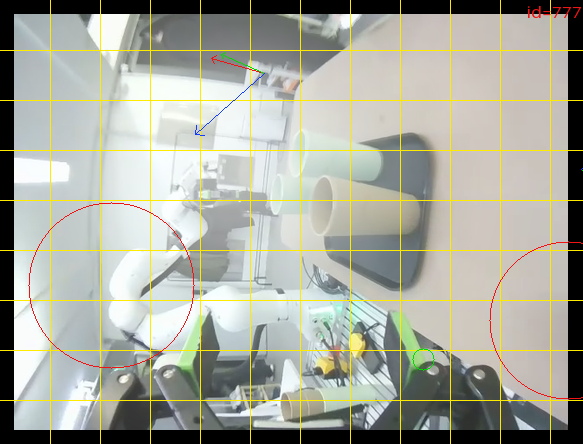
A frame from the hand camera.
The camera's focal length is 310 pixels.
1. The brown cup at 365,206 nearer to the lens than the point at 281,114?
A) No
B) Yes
B
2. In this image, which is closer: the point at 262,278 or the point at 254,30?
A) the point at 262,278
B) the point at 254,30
B
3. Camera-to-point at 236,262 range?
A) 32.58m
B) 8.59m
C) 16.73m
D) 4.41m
D
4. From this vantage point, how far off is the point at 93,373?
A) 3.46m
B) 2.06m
A
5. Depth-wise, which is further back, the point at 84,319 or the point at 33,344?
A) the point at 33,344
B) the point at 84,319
B
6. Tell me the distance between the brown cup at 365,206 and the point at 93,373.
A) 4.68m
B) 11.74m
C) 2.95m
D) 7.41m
A
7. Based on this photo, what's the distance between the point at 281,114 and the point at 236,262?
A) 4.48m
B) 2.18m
B
